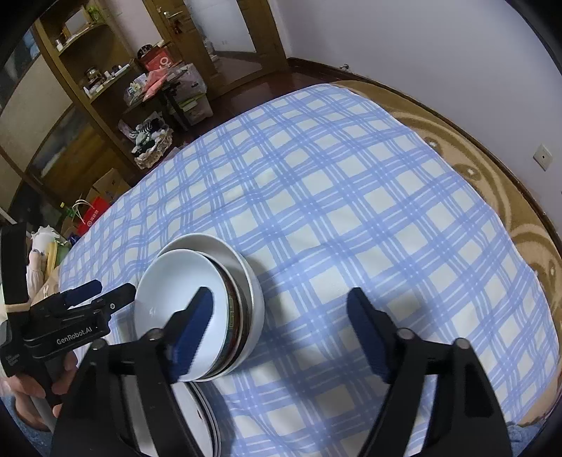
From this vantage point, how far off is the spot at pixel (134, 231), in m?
0.328
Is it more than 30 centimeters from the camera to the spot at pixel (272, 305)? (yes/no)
no
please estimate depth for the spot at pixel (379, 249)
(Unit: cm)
20.2
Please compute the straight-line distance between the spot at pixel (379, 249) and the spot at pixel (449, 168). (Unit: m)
0.176
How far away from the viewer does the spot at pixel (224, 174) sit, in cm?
32.0
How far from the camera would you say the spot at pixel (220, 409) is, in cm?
16.8
